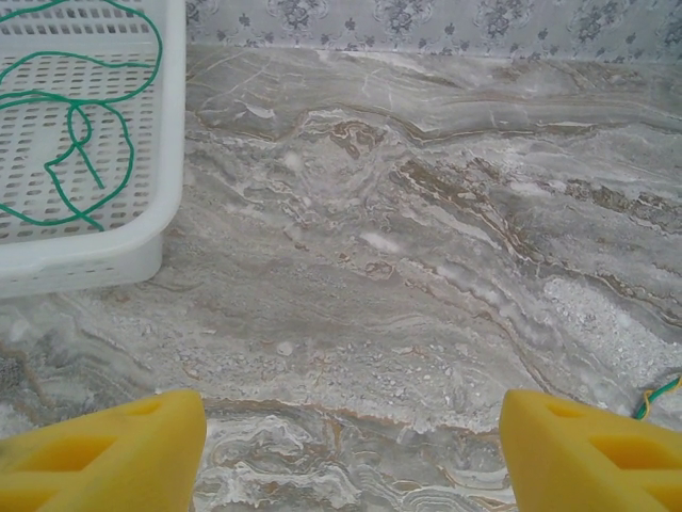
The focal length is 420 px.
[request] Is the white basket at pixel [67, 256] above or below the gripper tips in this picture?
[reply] above
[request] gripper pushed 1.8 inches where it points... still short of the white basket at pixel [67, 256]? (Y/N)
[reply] Y
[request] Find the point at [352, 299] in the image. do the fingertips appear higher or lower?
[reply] lower
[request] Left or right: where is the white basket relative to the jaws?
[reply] left
